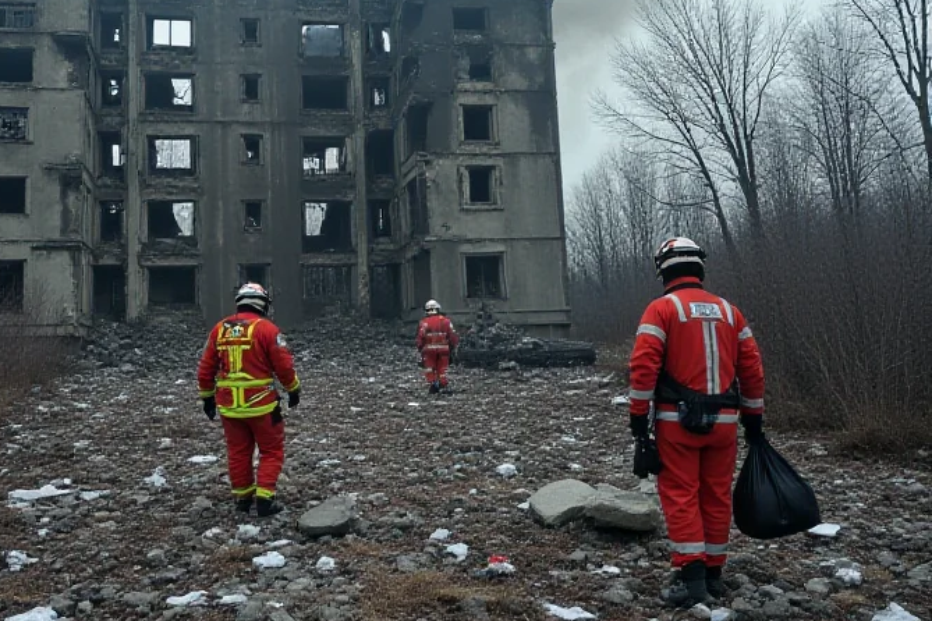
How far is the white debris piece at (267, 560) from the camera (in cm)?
542.2
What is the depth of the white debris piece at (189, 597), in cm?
477.0
